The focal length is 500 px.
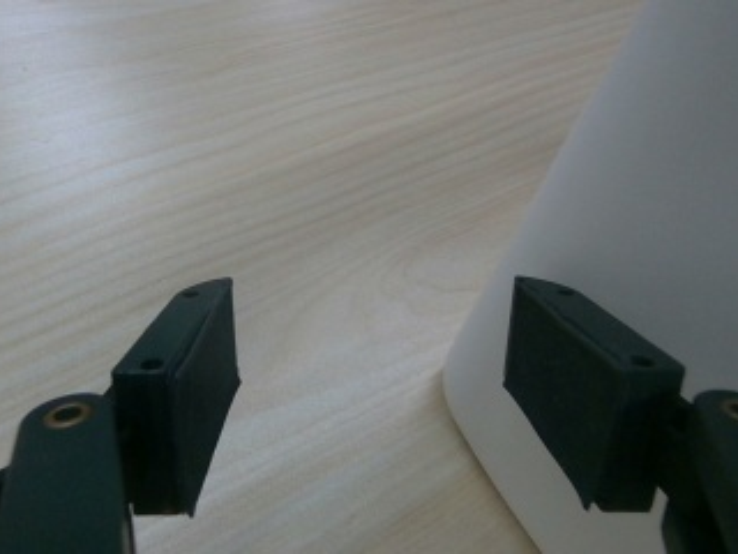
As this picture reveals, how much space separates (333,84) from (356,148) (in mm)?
52

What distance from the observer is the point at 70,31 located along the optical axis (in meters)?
0.26

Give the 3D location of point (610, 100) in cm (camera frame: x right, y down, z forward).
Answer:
(4.1, -3.0, 8.8)

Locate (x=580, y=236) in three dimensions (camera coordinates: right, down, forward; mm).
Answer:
(40, -8, 97)

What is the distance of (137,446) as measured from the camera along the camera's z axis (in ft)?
0.23

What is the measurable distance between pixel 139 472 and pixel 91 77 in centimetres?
23.9

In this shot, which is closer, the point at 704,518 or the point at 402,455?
the point at 704,518

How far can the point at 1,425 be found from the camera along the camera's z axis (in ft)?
0.47

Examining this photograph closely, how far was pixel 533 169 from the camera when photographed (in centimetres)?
25.5

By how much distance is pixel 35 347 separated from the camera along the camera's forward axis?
0.16 meters

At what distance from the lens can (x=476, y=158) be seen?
9.97 inches

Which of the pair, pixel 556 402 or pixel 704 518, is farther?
pixel 556 402

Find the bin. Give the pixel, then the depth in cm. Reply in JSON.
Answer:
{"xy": [702, 231], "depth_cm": 8.1}

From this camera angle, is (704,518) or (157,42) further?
(157,42)

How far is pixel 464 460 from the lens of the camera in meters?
0.17

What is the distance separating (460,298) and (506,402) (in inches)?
2.69

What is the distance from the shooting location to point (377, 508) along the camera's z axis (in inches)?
5.99
